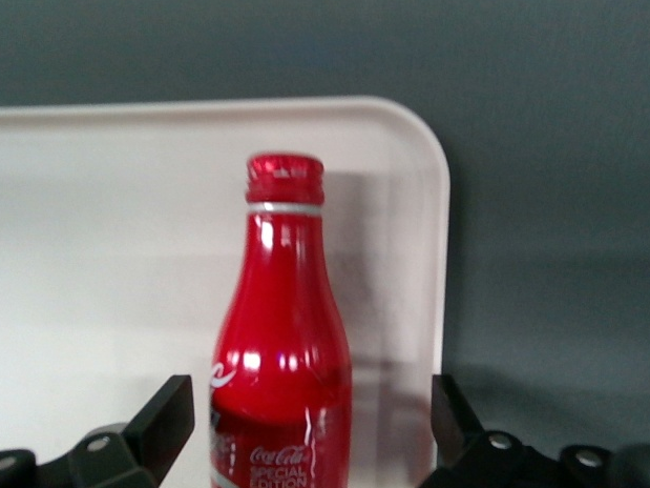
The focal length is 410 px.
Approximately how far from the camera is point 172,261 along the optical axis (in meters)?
0.205

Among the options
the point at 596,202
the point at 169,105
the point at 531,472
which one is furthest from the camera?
the point at 169,105

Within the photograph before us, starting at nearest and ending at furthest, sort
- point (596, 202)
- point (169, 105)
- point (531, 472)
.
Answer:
point (531, 472), point (596, 202), point (169, 105)

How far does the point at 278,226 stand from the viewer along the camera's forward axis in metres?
0.152

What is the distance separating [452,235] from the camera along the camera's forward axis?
0.180 meters

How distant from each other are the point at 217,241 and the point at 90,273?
0.074 metres

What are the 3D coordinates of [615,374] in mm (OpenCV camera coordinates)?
(121, 54, 164)

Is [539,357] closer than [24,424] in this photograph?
Yes

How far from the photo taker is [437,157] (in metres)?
0.176

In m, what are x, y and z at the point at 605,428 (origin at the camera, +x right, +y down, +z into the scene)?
(0.117, 0.077, 0.165)

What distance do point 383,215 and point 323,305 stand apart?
2.12 inches

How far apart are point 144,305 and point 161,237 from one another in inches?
1.41

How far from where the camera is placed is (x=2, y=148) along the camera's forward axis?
22.8 centimetres

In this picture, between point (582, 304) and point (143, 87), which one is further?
point (143, 87)

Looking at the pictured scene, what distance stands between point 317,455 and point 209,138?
5.96 inches

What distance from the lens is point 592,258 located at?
0.549 feet

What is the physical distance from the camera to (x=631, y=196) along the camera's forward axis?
0.540 feet

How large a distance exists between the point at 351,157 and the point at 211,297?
9.6cm

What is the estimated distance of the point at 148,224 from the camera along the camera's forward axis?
0.208 metres

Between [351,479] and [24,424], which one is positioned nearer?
[351,479]

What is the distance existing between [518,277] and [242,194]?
133mm

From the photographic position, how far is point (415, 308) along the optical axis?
0.591 ft

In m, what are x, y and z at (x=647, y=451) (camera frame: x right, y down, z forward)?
(0.114, 0.074, 0.140)
